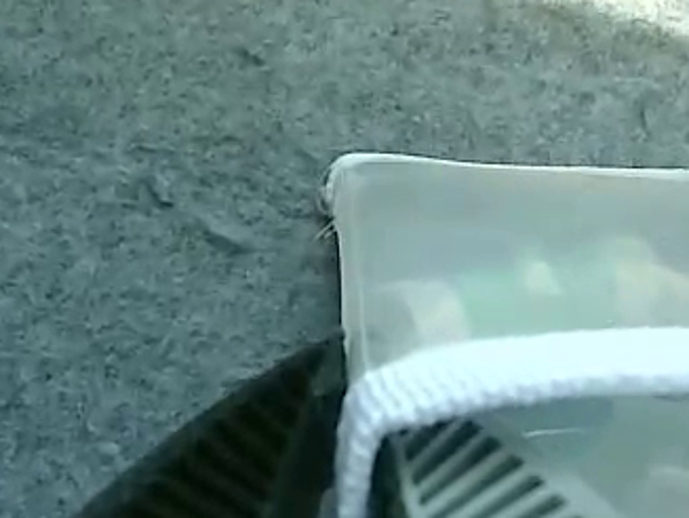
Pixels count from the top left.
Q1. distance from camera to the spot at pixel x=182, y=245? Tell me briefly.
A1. Depth: 300 mm.

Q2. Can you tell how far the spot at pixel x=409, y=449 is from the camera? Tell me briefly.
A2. 109 mm, roughly.

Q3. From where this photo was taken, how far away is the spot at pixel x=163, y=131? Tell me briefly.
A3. Approximately 303 mm.

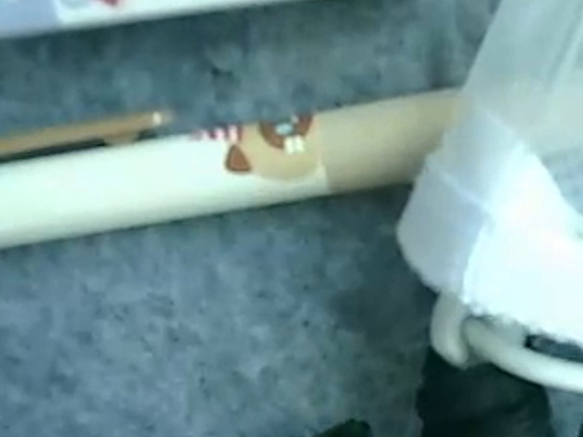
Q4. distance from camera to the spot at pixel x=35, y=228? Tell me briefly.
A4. Depth: 120 mm.

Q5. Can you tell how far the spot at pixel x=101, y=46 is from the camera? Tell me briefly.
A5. 121 mm, roughly.

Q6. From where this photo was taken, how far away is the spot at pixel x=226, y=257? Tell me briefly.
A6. Approximately 125 mm.

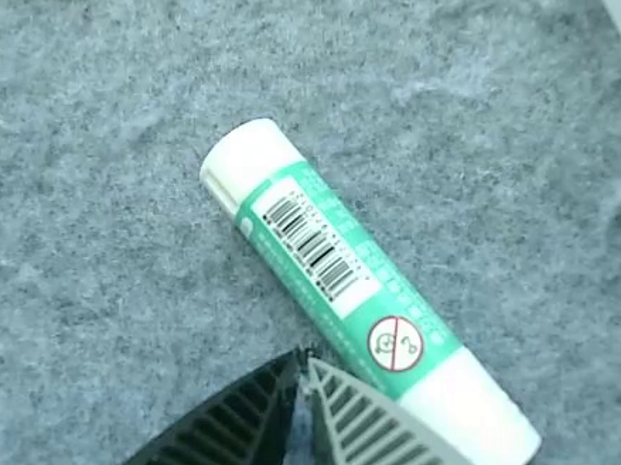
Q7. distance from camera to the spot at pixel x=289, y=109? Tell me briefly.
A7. Depth: 143 mm.

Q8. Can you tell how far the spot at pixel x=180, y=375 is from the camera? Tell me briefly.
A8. 141 mm, roughly.

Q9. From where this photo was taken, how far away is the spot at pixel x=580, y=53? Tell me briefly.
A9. Approximately 131 mm.

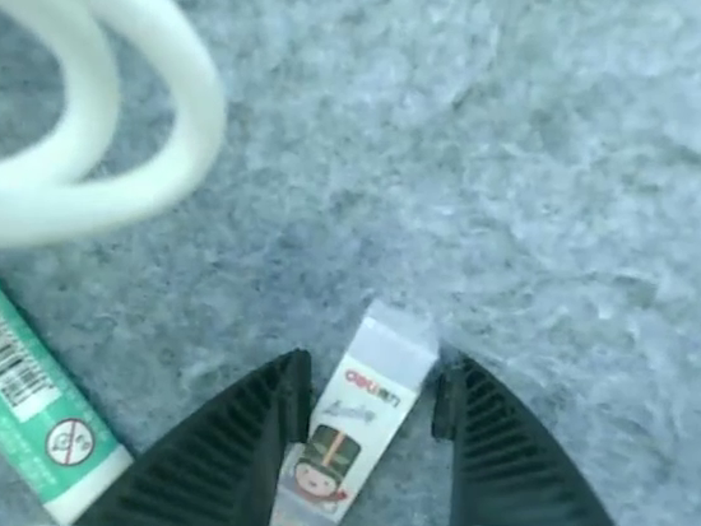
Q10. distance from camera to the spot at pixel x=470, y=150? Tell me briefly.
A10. Depth: 112 mm.

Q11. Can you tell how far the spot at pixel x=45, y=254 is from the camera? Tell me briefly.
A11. 132 mm, roughly.

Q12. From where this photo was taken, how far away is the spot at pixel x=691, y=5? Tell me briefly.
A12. Approximately 100 mm.

